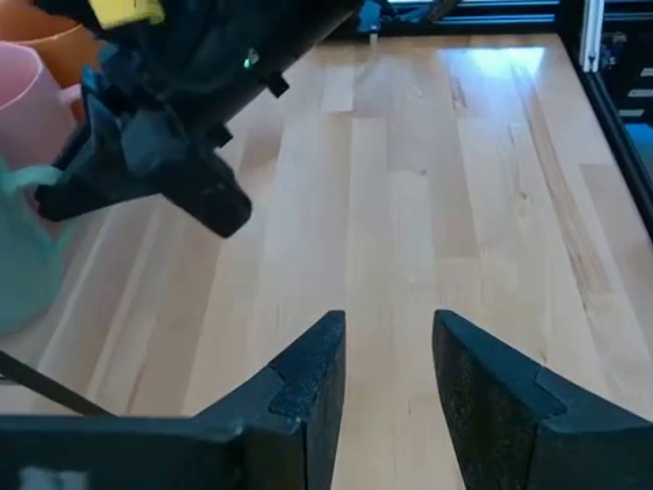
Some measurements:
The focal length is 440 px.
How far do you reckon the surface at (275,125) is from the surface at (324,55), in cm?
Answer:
19 cm
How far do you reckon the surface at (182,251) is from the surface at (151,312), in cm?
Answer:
8 cm
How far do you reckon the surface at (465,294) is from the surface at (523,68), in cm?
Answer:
42 cm
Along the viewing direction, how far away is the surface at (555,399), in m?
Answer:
0.06 m
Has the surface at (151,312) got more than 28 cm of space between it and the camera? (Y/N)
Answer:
Y
